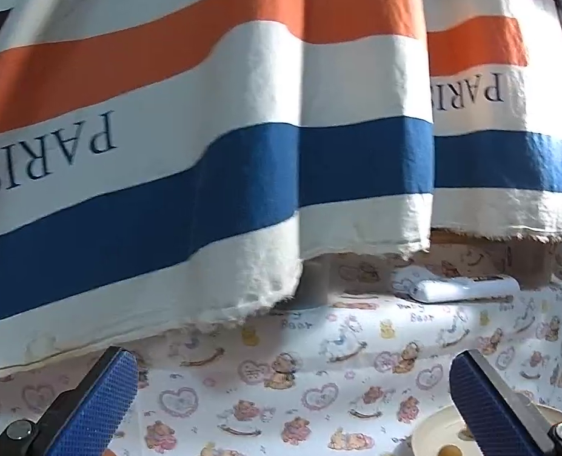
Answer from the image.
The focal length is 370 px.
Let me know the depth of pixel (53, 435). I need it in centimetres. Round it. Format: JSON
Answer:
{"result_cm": 6}
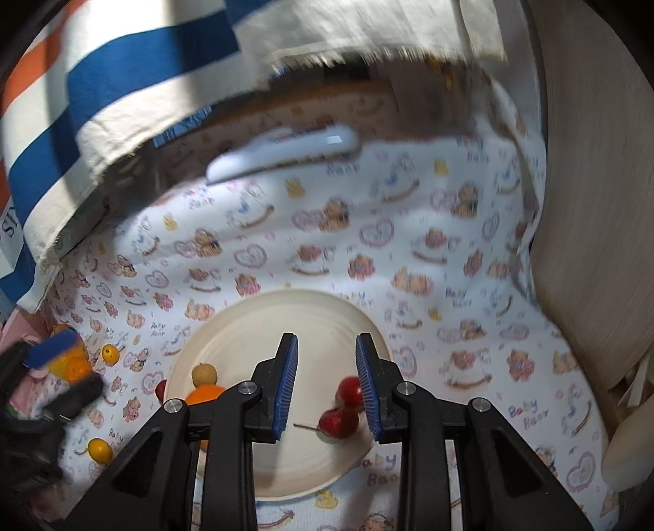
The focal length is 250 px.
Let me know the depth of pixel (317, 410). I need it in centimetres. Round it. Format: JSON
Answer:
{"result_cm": 17}
